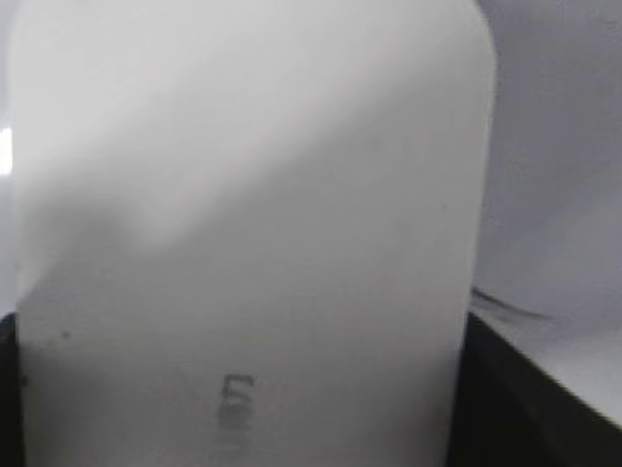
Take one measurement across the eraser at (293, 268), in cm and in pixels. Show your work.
Actual size ~ 6.2 cm
Edge pixels: (19, 268), (472, 268)
Size in pixels = 472 - 19 = 453 px
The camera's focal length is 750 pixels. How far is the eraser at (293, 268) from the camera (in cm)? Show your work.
Depth = focal length * actual size / size in pixels = 750 * 6.2 / 453 = 10.3 cm
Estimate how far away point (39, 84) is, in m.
0.100
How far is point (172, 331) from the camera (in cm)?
10.4
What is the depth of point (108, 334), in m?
0.105
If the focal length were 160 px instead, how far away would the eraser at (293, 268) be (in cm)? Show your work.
Depth = focal length * actual size / size in pixels = 160 * 6.2 / 453 = 2.2 cm
